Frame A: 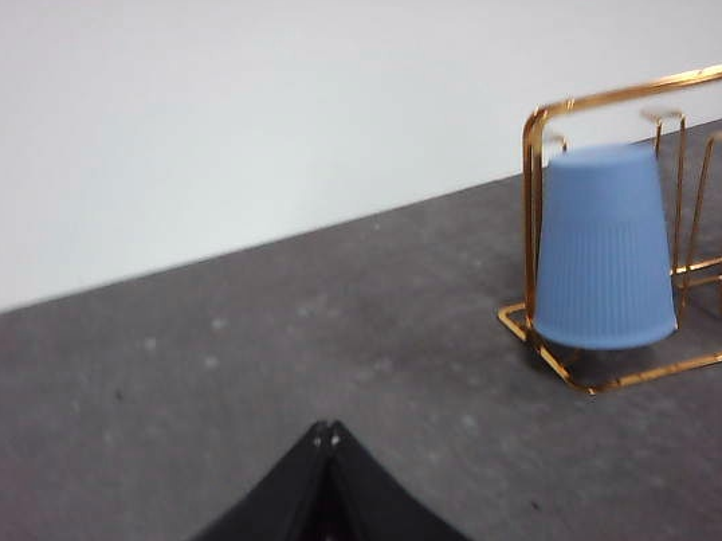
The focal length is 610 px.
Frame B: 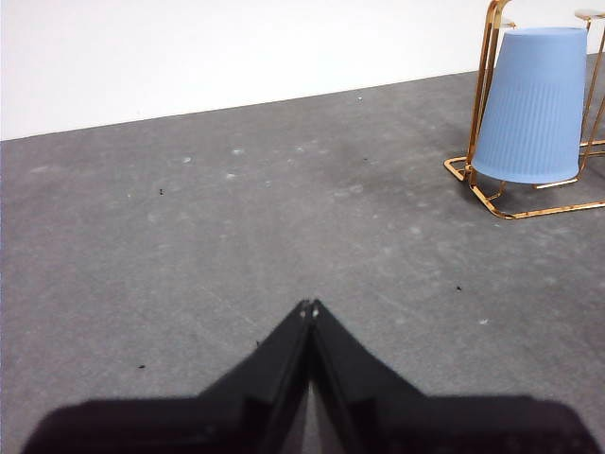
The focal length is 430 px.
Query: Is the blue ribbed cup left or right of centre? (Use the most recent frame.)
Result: Right
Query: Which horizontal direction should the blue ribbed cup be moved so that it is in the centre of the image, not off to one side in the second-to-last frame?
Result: Left
